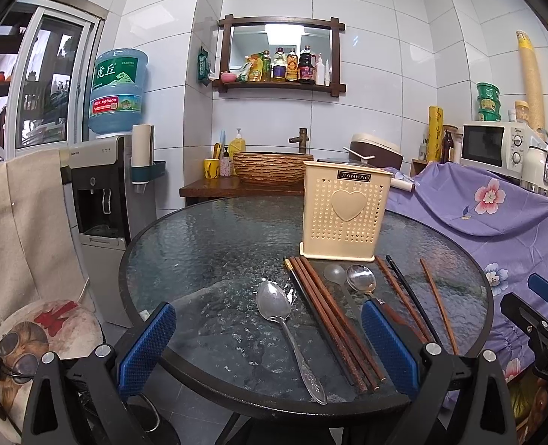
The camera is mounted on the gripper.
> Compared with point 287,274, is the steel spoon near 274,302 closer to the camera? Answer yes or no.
yes
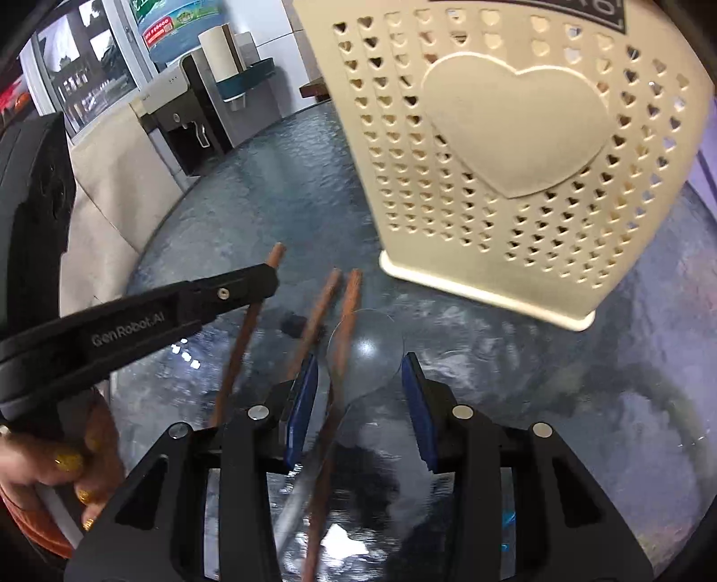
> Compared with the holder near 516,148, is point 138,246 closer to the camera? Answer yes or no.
no
